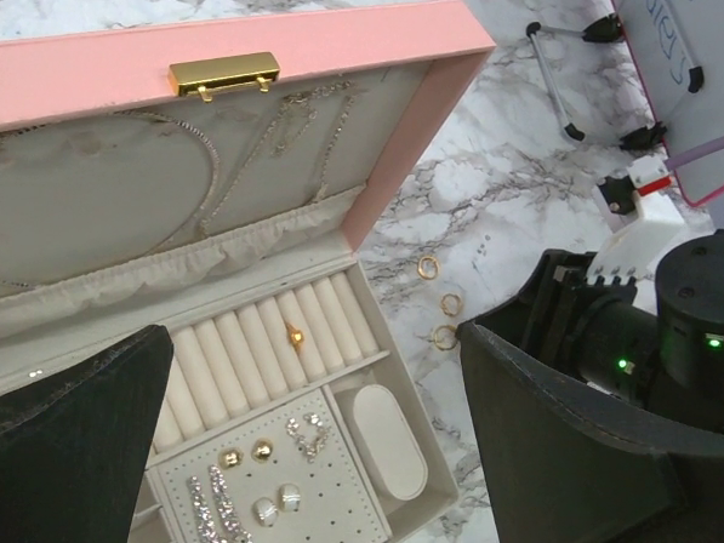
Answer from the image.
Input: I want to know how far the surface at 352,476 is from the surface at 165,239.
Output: About 17.3 centimeters
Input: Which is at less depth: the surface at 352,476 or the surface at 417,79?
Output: The surface at 417,79
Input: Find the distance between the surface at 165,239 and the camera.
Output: About 24.5 centimeters
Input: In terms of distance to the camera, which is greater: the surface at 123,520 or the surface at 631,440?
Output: The surface at 123,520
